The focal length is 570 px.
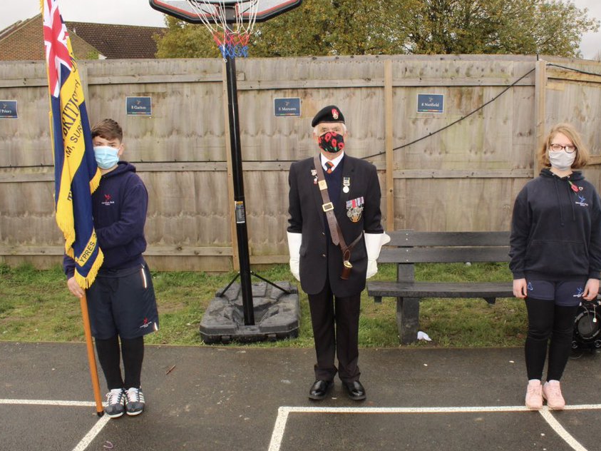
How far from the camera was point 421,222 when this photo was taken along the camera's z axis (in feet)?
25.7

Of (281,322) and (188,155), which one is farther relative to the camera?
(188,155)

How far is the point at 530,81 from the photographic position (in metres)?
7.44

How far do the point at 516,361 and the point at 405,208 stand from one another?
10.7 feet

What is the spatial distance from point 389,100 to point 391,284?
299 centimetres

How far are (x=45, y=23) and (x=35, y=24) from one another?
43.4 metres

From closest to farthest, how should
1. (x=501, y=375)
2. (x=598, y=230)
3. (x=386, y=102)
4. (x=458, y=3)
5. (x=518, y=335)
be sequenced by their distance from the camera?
1. (x=598, y=230)
2. (x=501, y=375)
3. (x=518, y=335)
4. (x=386, y=102)
5. (x=458, y=3)

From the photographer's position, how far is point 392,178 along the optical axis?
303 inches

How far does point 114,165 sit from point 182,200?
3947mm

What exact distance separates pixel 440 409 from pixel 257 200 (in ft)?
14.6

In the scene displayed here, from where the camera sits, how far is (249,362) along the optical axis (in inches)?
201

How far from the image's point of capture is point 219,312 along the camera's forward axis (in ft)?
19.2

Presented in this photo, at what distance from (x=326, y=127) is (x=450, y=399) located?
225 centimetres

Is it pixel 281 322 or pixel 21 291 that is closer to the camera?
pixel 281 322

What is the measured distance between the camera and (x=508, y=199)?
7.68 m

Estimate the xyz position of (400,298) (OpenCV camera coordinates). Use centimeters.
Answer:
(97, 71, 549)

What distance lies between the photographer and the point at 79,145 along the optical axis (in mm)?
3856

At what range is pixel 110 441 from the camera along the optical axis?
3.92m

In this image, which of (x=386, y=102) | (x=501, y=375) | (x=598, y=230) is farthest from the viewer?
(x=386, y=102)

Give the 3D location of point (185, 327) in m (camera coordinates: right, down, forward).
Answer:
(-1.19, 1.06, 6.04)

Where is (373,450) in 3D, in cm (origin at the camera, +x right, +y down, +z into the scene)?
(47, 144, 364)

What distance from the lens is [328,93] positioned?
761 cm

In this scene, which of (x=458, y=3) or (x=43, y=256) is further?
(x=458, y=3)
